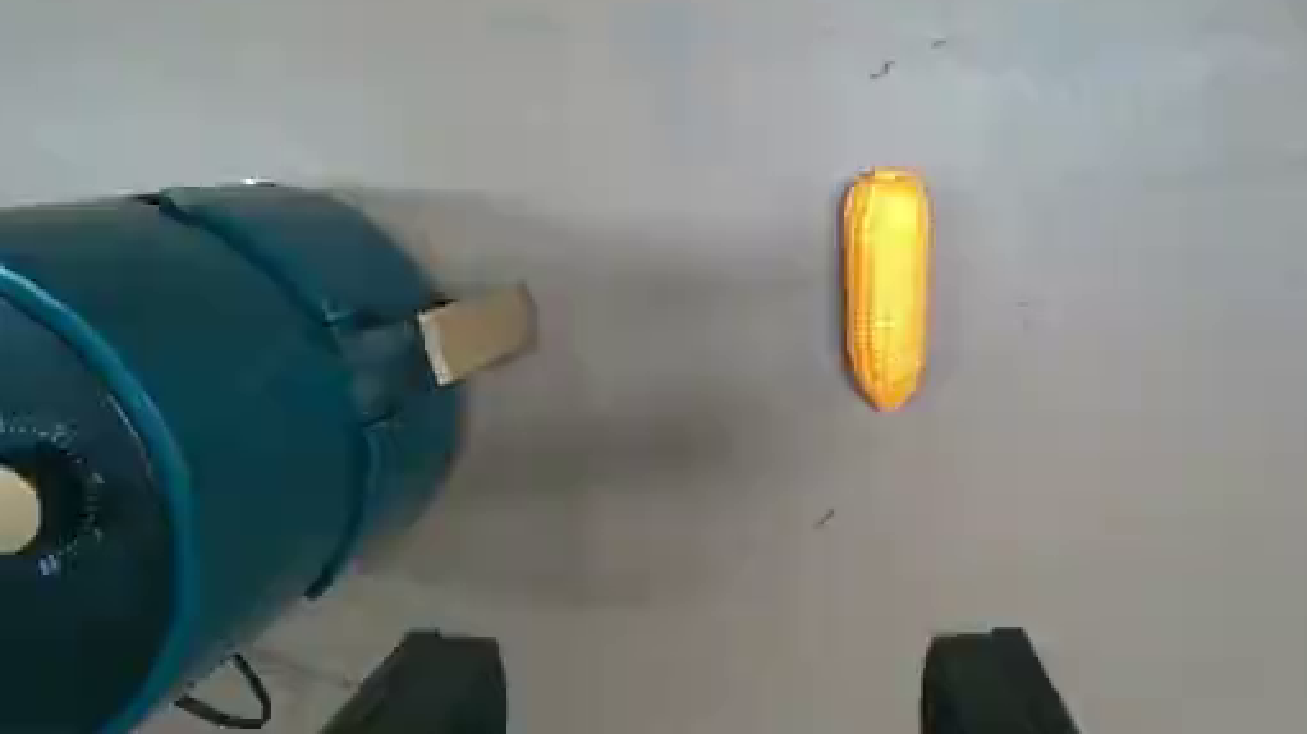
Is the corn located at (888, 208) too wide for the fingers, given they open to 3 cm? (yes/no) Yes
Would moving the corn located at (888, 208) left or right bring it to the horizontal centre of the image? Left
